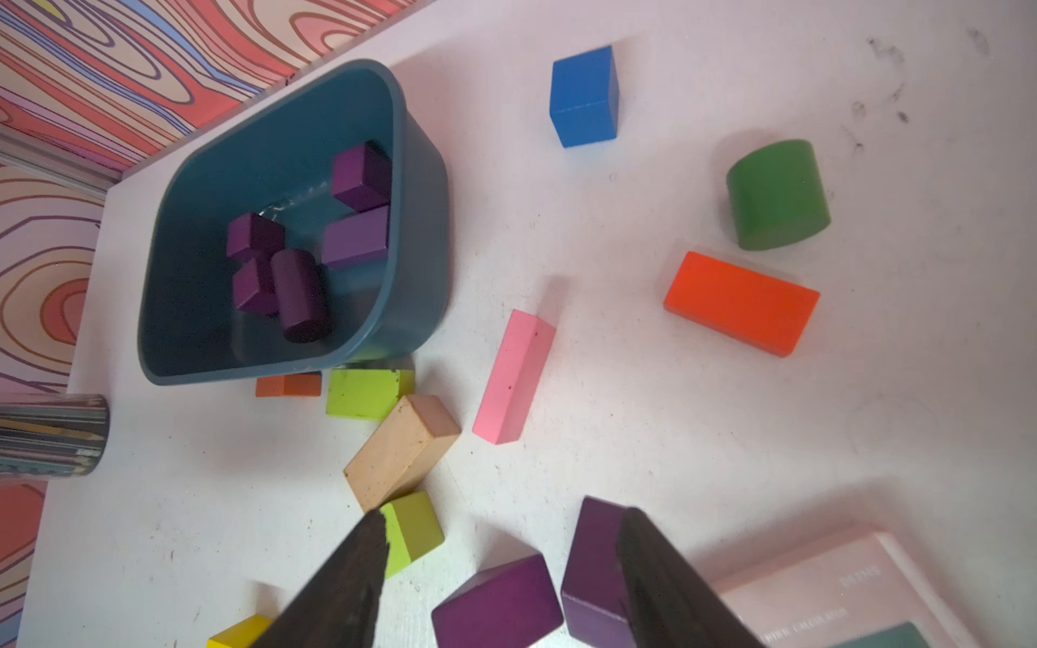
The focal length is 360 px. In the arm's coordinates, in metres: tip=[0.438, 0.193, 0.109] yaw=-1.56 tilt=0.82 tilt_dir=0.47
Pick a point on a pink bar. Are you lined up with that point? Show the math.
Pink bar: at (524, 352)
Spot straight below the gripper: (586, 480)
Gap right in the picture ≈ -0.019 m
Gap up in the picture ≈ 0.057 m
Picture right, in the arm's axes = (cos(yaw), sin(yaw)) = (cos(-1.56), sin(-1.56)) = (0.011, -1.000)
Picture up, in the arm's axes = (-sin(yaw), cos(yaw)) = (1.000, 0.011)
Move = gap right × picture right + gap up × picture up = -0.019 × (0.011, -1.000) + 0.057 × (1.000, 0.011) = (0.057, 0.020) m
Goal = tip + move = (0.438, 0.193) + (0.057, 0.020) = (0.495, 0.213) m
Length of the move = √(0.057² + 0.020²) = 0.060 m
Lined up (within 0.02 m)? 0.060 ≥ 0.02, so no
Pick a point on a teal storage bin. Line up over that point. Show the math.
Teal storage bin: at (261, 169)
Spot straight below the gripper: (586, 480)
Gap right in the picture ≈ -0.238 m
Gap up in the picture ≈ 0.206 m
Picture right, in the arm's axes = (cos(yaw), sin(yaw)) = (cos(-1.56), sin(-1.56)) = (0.011, -1.000)
Picture up, in the arm's axes = (-sin(yaw), cos(yaw)) = (1.000, 0.011)
Move = gap right × picture right + gap up × picture up = -0.238 × (0.011, -1.000) + 0.206 × (1.000, 0.011) = (0.203, 0.240) m
Goal = tip + move = (0.438, 0.193) + (0.203, 0.240) = (0.641, 0.433) m
Length of the move = √(0.203² + 0.240²) = 0.314 m
Already lined up (within 0.02 m)? 0.314 ≥ 0.02, so no
